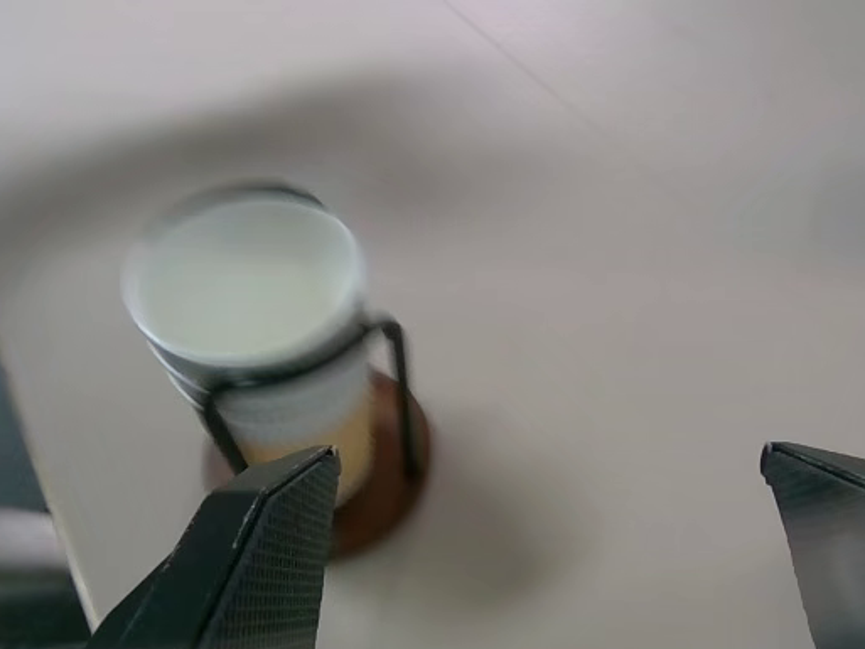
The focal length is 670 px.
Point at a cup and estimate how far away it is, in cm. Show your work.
Pixel: (245, 287)
Endpoints: (199, 410), (361, 257)
Span in pixels = √((361 - 199)² + (410 - 257)²) = 223 px
Real span ≈ 6.6 cm
Depth = focal length × real span / span in pixels = 670 × 6.6 / 223 = 19.8 cm
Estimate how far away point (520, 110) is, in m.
0.470
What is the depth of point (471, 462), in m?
0.305
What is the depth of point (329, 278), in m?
0.194
